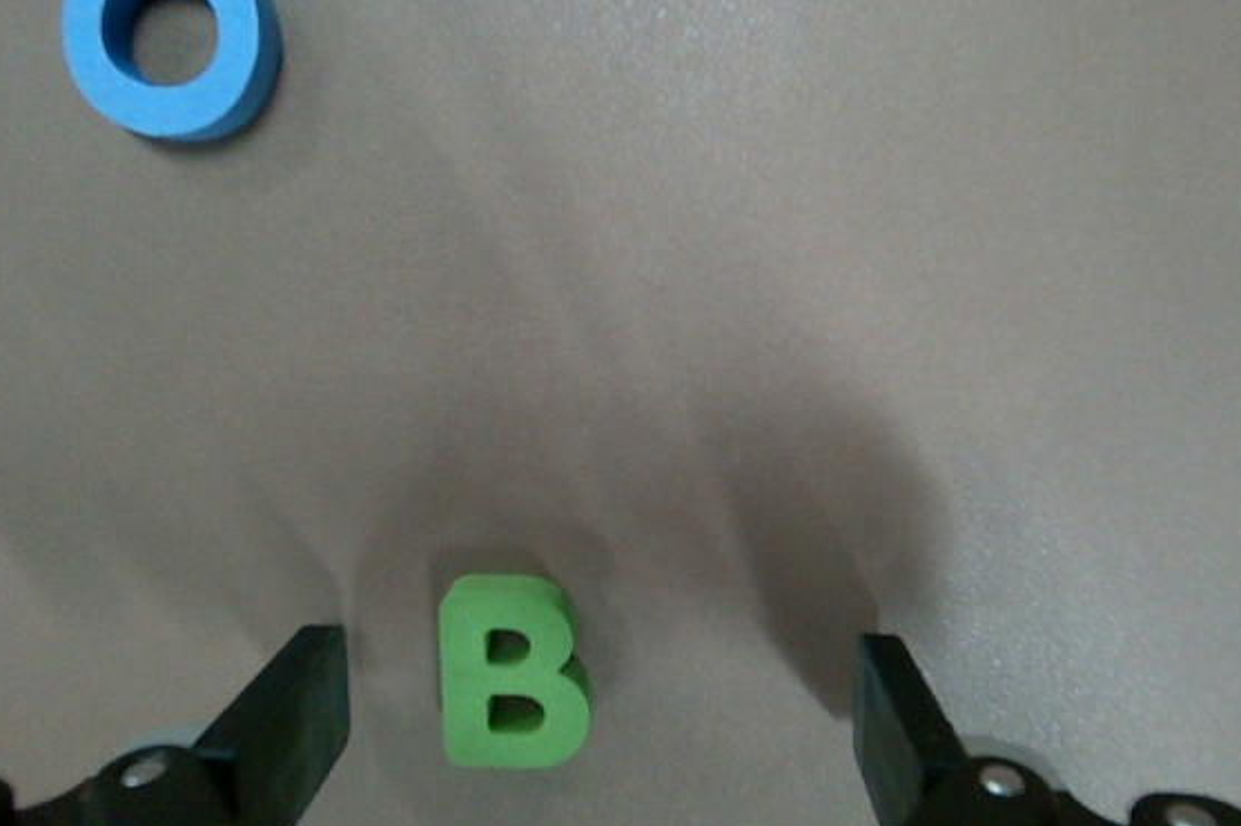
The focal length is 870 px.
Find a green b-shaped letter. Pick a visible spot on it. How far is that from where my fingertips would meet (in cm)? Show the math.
Where the fingertips would meet: at (603, 674), depth: about 16.4 cm
Green b-shaped letter: at (513, 682), depth: about 14.2 cm
Ahead = object depth - fingertip depth = 14.2 - 16.4 = -2.2 cm
Right of the fingertips: about -1.3 cm
Down from the fingertips: about -0.7 cm
Distance = sqrt(ahead^2 + right^2 + down^2) = sqrt((-2.2)^2 + (-1.3)^2 + (-0.7)^2) = 2.6 cm
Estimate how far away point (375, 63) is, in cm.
13.9
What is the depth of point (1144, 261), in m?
0.138
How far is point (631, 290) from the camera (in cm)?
14.2
